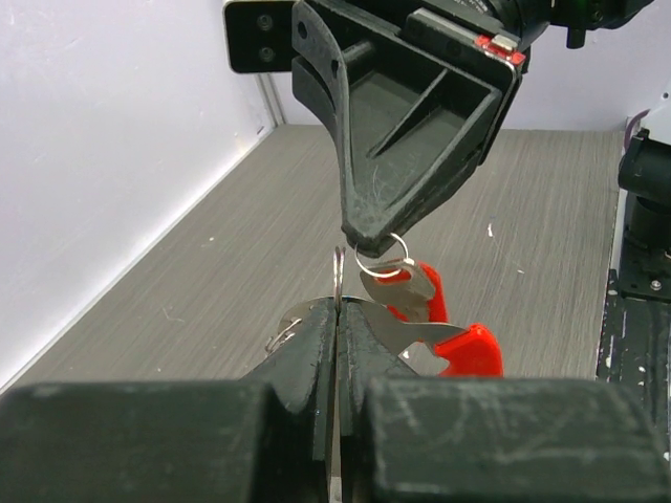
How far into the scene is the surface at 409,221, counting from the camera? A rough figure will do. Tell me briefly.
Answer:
The surface at 409,221 sits about 6 in away.
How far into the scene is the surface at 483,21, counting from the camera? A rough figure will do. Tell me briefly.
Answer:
The surface at 483,21 sits about 7 in away.
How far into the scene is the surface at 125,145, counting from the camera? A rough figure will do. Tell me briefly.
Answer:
The surface at 125,145 sits about 31 in away.
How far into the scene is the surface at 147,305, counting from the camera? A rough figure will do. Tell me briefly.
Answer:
The surface at 147,305 sits about 27 in away.
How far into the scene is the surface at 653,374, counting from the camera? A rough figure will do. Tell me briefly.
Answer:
The surface at 653,374 sits about 17 in away.
